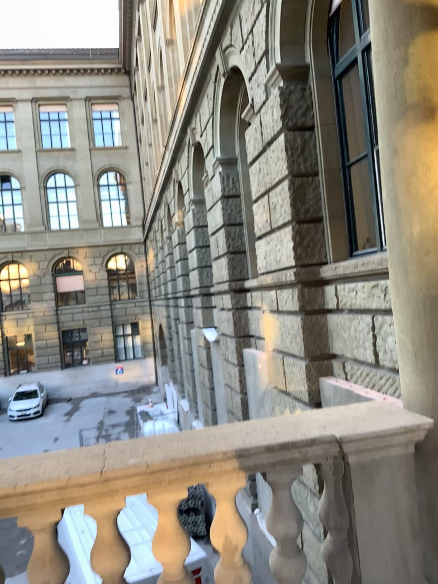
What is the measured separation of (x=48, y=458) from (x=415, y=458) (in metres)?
1.47

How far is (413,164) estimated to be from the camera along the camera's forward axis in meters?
1.97

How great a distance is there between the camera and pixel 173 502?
182cm

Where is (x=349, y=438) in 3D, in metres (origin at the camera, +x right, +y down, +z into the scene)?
(0.50, 0.58, 1.85)

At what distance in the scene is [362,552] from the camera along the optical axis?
188 cm

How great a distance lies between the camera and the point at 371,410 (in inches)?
78.7

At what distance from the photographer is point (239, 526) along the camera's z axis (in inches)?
73.2

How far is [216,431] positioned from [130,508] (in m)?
0.42

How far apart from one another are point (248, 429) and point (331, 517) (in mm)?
504

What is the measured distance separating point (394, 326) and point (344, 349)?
260 centimetres

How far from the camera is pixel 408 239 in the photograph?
6.57ft

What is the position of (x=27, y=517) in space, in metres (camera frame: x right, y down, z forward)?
(-0.67, 0.81, 1.70)

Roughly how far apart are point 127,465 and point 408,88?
72.3 inches

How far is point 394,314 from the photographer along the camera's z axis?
211 centimetres

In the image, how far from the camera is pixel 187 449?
1769 millimetres

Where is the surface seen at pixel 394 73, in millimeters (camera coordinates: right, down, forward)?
(742, -893, 2039)

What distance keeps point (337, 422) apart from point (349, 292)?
2.76 meters

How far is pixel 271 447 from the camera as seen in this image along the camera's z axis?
1.80 metres
